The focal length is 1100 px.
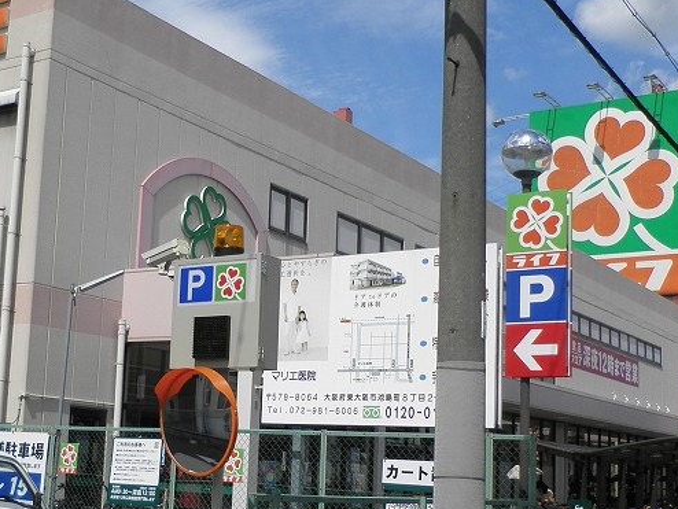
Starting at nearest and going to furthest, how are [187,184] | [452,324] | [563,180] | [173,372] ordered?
1. [173,372]
2. [452,324]
3. [187,184]
4. [563,180]

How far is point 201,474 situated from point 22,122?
14062mm

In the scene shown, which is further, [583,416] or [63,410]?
[583,416]

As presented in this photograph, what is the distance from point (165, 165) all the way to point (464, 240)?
562 inches

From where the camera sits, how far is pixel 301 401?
1731 cm

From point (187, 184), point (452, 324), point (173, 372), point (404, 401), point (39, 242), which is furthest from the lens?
point (187, 184)

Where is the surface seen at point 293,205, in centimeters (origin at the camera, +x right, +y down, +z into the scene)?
(-109, -115, 2586)

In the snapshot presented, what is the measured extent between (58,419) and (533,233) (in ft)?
29.7

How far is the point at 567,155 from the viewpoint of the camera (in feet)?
205

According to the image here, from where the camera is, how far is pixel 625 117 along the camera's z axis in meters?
60.5

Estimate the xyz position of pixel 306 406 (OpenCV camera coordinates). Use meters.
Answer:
(-0.51, 2.39, 17.25)

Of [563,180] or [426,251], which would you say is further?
[563,180]

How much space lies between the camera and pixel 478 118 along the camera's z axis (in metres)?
8.63

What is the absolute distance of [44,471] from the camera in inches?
583

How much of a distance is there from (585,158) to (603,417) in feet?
105

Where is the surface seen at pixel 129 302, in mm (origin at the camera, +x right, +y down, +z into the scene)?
(-3966, 908, 20579)

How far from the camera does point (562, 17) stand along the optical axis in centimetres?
992

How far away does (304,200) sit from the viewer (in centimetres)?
2623

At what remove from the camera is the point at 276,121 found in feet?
83.7

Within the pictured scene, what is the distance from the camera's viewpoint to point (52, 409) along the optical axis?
63.8 feet

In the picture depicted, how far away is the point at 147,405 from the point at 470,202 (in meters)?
13.7

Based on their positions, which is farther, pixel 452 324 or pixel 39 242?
pixel 39 242

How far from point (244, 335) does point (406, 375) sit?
9.53m
